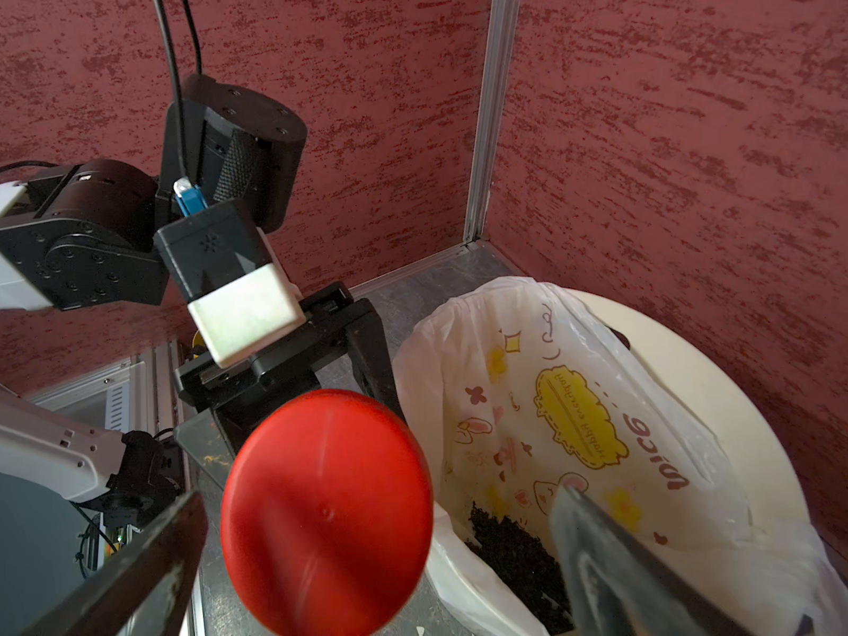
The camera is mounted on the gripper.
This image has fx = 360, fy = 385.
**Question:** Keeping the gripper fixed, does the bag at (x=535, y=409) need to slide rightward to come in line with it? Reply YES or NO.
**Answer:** NO

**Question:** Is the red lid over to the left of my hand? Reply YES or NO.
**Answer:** YES

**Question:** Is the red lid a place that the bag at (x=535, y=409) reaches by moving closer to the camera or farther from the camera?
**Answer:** closer

